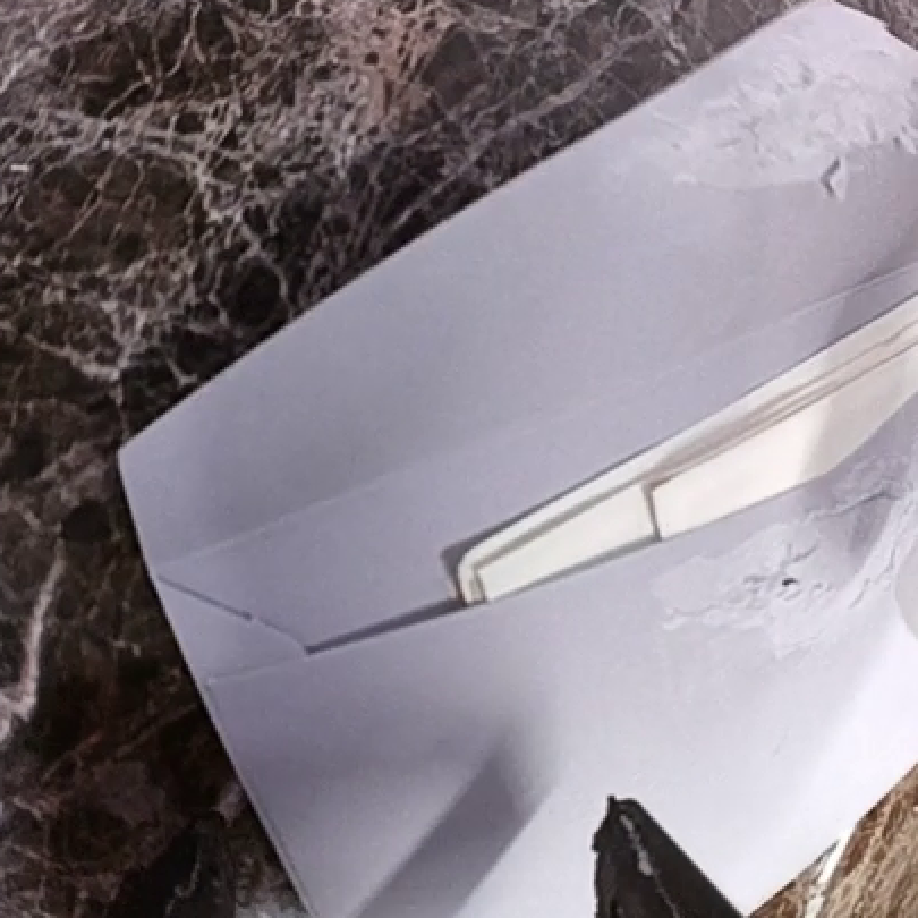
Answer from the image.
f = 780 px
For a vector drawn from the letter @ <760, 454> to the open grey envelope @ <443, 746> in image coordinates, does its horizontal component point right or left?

left

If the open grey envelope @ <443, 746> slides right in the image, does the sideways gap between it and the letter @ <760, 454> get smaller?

yes

